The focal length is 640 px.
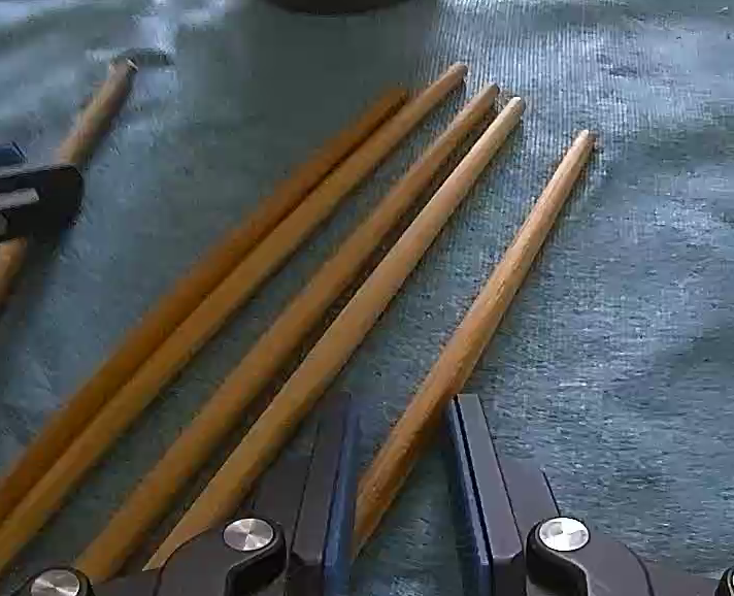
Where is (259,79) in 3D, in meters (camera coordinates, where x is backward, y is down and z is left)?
(-0.182, -0.066, 0.033)

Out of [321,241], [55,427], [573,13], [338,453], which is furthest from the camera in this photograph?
[573,13]

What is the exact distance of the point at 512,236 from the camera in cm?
14.9

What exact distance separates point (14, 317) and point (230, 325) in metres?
0.064

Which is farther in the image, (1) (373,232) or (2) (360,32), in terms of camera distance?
(2) (360,32)

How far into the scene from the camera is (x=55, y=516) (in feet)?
0.417

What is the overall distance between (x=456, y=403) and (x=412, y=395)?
0.014 metres

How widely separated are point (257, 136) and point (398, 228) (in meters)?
0.051

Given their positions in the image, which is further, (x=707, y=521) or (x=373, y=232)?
(x=373, y=232)

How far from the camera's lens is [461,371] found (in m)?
0.132

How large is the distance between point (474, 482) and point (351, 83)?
12.7cm

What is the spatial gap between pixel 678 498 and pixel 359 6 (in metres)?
0.169

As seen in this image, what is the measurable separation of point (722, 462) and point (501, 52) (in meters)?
0.131

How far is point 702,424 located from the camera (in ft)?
0.402

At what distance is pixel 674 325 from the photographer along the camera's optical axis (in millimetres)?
134

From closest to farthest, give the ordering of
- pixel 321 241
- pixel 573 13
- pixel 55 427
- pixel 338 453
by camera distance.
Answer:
pixel 338 453 → pixel 55 427 → pixel 321 241 → pixel 573 13

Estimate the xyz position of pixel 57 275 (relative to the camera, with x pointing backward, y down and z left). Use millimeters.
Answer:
(-157, -5, 84)

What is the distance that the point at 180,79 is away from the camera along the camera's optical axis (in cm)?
18.6

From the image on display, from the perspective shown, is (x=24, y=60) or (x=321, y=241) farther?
(x=24, y=60)

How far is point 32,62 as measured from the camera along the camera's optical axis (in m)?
0.202

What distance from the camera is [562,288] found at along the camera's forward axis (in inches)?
5.56

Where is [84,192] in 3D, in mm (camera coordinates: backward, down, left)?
(-169, -29, 82)

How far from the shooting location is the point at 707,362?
129 mm
